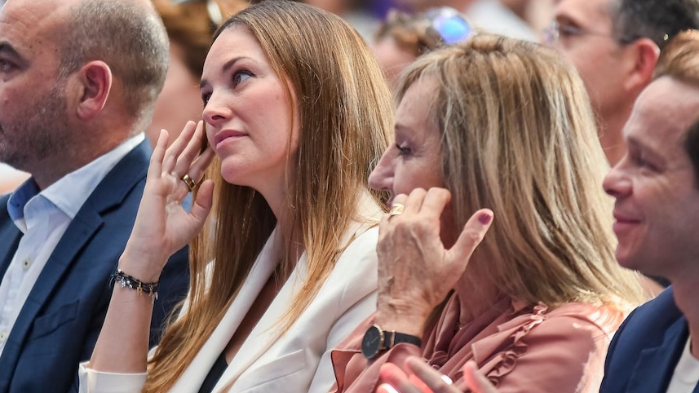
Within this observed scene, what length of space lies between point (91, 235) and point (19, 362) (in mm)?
373

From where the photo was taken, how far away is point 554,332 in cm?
377

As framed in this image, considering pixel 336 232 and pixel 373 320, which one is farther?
pixel 336 232

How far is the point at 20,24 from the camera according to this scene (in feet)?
19.9

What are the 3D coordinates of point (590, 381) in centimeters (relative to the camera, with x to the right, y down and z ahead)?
(37, 28, 378)

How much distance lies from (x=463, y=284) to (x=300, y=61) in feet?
3.38

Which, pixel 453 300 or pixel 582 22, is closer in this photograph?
pixel 453 300

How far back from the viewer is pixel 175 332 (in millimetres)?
5372

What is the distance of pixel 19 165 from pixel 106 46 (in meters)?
0.37

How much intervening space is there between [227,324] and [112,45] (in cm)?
126

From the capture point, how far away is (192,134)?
5404 millimetres

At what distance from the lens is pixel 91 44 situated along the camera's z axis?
6.09 metres

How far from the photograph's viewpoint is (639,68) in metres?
6.97

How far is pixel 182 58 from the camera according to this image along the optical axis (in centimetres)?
824

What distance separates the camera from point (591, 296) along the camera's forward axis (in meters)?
3.97

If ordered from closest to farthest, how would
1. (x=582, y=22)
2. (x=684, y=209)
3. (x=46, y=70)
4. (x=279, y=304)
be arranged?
1. (x=684, y=209)
2. (x=279, y=304)
3. (x=46, y=70)
4. (x=582, y=22)

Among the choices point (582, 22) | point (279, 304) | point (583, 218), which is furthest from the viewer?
point (582, 22)

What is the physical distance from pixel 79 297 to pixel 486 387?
223cm

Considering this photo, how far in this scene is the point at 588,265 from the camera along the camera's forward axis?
159 inches

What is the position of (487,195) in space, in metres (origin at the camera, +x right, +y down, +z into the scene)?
(0.22, 0.00, 4.00)

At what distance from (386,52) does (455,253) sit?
164 inches

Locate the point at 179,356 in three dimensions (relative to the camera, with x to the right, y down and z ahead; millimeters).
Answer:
(-356, 336, 5169)
